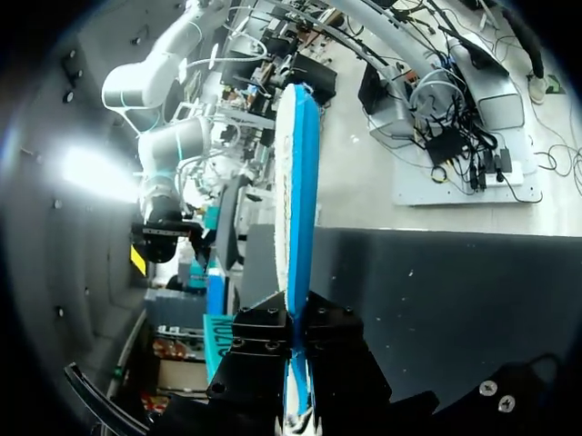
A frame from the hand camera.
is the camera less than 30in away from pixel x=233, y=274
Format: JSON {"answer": false}
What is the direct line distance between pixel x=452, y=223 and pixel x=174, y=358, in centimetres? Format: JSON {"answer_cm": 483.7}
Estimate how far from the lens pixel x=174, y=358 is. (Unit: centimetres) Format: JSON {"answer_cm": 270.2}
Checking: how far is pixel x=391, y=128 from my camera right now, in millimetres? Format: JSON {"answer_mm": 725}
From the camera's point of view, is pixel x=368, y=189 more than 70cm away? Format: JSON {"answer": true}
